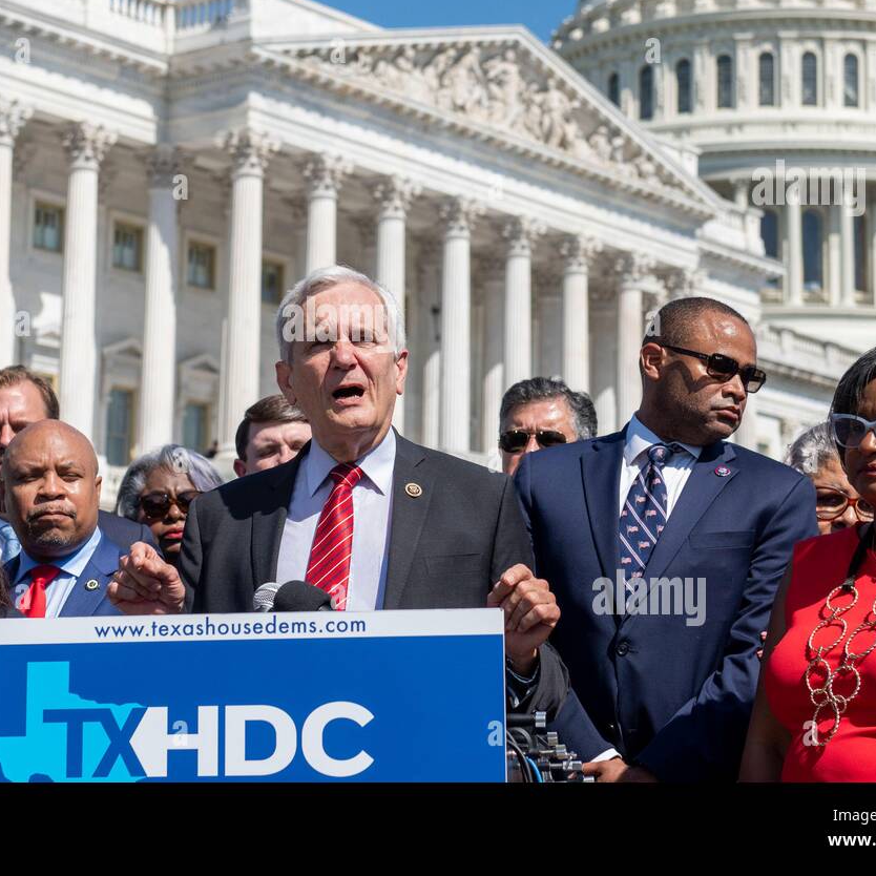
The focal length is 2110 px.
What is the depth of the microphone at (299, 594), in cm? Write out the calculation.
Edges: (273, 600), (332, 599)
Actual span parallel to the image plane ≈ 15.5 cm
Span in pixels = sqrt((332 - 273)^2 + (600 - 599)^2) = 59 px
Distance from the camera = focal length * actual span / span in pixels = 2110 * 15.5 / 59 = 554.3 cm
